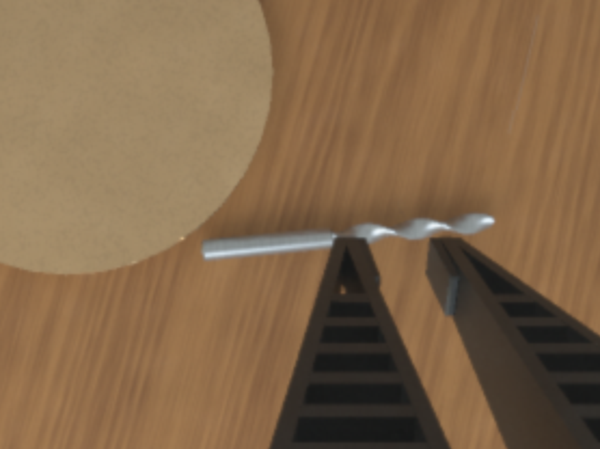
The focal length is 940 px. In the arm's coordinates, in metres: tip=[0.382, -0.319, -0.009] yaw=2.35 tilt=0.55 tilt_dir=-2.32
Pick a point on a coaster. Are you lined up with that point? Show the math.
Coaster: at (70, 76)
Where the gripper would land: (347, 272)
Error right in the image: about -0.065 m
Error up in the image: about 0.045 m
Image right, in the arm's axes = (cos(yaw), sin(yaw)) = (cos(2.35), sin(2.35)) = (-0.703, 0.711)
Image up, in the arm's axes = (-sin(yaw), cos(yaw)) = (-0.711, -0.703)
Move = error right * image right + error up * image up = -0.065 * (-0.703, 0.711) + 0.045 * (-0.711, -0.703) = (0.014, -0.078) m
New position = tip + move = (0.382, -0.319) + (0.014, -0.078) = (0.396, -0.397) m
Distance to move = sqrt(0.014^2 + (-0.078)^2) = 0.079 m
Lined up (within 0.02 m)? 0.079 >= 0.02, so no
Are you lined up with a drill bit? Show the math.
Drill bit: at (326, 234)
Where the gripper would land: (347, 272)
Error right in the image: about -0.006 m
Error up in the image: about 0.008 m
Image right, in the arm's axes = (cos(yaw), sin(yaw)) = (cos(2.35), sin(2.35)) = (-0.703, 0.711)
Image up, in the arm's axes = (-sin(yaw), cos(yaw)) = (-0.711, -0.703)
Move = error right * image right + error up * image up = -0.006 * (-0.703, 0.711) + 0.008 * (-0.711, -0.703) = (-0.001, -0.010) m
New position = tip + move = (0.382, -0.319) + (-0.001, -0.010) = (0.381, -0.329) m
Distance to move = sqrt((-0.001)^2 + (-0.010)^2) = 0.010 m
Lined up (within 0.02 m)? 0.010 < 0.02, so yes
